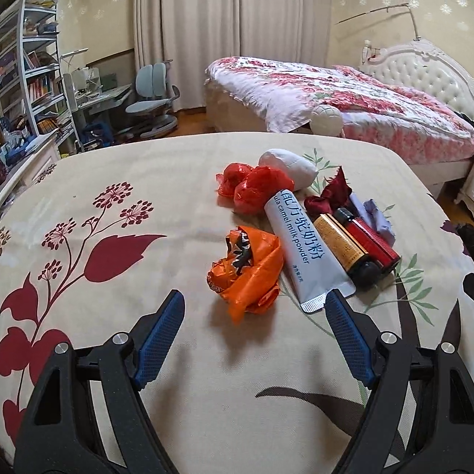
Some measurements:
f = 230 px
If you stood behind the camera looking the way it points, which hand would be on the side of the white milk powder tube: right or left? Right
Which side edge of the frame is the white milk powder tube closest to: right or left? Right
